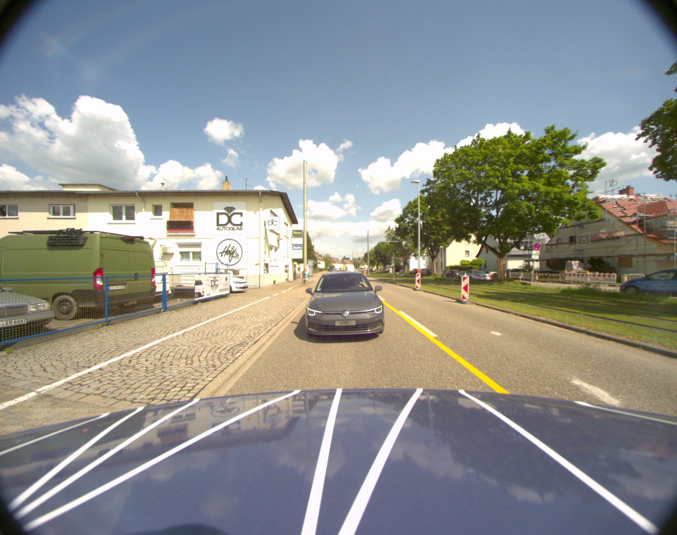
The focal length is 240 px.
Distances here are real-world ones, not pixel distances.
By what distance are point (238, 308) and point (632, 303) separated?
1739 centimetres

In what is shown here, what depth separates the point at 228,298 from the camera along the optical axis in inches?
493

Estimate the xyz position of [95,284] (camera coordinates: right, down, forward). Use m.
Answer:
(-5.89, 0.34, 5.74)

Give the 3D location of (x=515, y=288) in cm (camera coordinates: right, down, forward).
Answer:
(1349, 143, 1821)

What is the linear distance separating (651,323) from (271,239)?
20117 mm

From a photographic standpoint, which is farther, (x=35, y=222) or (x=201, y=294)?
(x=35, y=222)

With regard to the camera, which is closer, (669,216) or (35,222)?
(35,222)

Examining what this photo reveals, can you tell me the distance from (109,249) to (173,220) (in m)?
12.3

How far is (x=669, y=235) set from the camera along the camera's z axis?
72.9 ft

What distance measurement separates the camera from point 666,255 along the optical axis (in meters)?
20.6

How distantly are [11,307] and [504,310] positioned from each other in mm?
12961

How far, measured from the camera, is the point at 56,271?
6.60 meters

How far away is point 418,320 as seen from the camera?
7.21m

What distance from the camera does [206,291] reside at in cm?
1048

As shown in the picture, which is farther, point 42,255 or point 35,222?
point 35,222

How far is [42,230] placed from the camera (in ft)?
58.8

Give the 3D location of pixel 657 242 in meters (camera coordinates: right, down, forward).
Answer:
(29.20, -2.56, 21.86)

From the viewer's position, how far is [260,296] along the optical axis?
45.0ft

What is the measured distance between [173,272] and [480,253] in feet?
172

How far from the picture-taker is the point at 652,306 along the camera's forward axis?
998 centimetres

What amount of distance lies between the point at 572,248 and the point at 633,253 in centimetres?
630

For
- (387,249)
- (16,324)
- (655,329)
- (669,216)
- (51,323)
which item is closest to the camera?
(16,324)

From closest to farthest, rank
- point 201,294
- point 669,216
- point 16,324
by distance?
1. point 16,324
2. point 201,294
3. point 669,216
